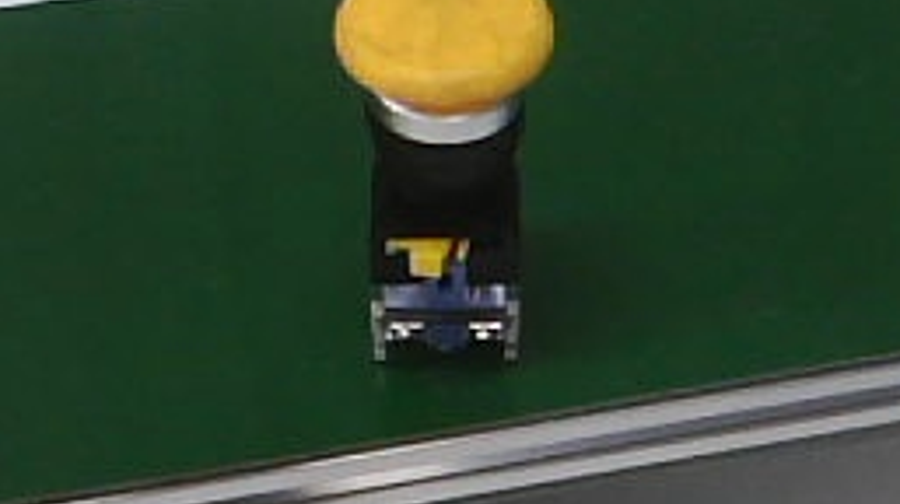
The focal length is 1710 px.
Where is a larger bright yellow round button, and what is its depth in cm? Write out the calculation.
Position in the image: (446, 29)
Edges: (337, 33), (551, 33)
Size in pixels = 551 - 337 = 214 px
True size ≈ 3.7 cm
Distance = focal length · true size / size in pixels = 1710 · 3.7 / 214 = 29.6 cm
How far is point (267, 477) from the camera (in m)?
0.332
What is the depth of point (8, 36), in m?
0.407
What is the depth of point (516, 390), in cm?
34.1
